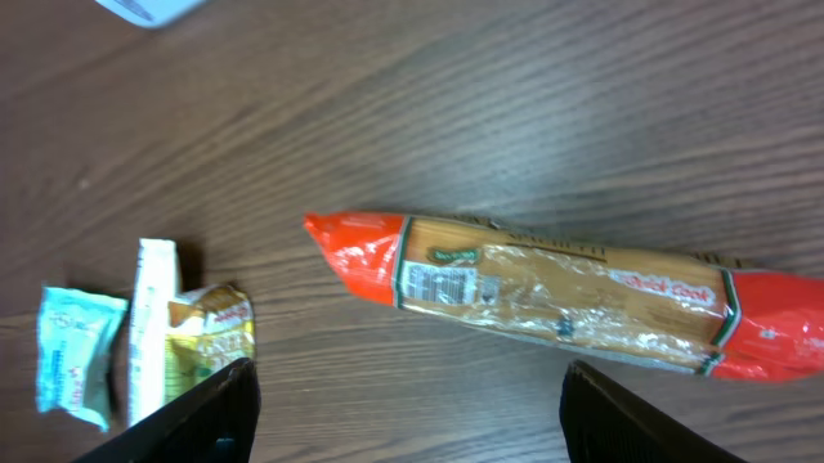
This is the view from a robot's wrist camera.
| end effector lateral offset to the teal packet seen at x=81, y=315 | 0.290m to the left |
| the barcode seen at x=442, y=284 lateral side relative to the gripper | Right |
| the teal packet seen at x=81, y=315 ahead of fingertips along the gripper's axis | 0.226m |
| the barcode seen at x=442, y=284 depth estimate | 0.248m |
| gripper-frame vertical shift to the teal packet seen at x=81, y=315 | 0.149m down |
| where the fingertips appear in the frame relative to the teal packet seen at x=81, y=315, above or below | Below |
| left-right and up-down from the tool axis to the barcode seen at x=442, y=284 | 0.019m to the right, then 0.062m down |
